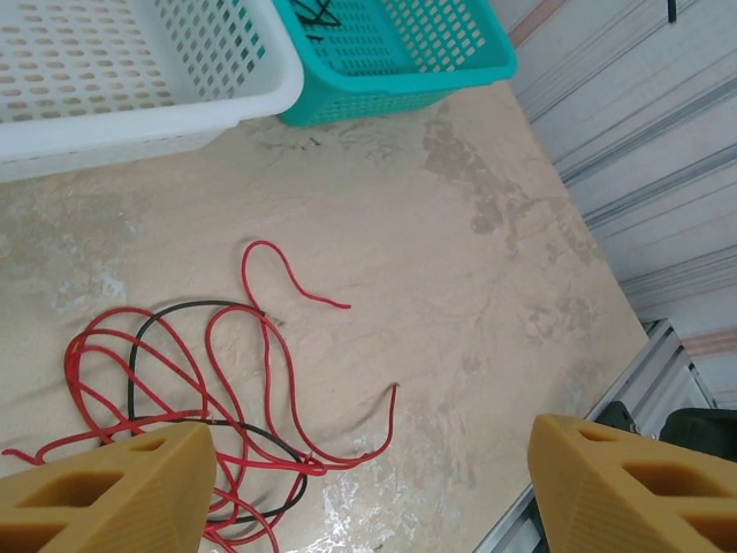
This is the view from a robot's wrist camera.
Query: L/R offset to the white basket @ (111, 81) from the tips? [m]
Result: left 0.189
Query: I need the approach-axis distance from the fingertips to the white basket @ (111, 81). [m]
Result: 0.285
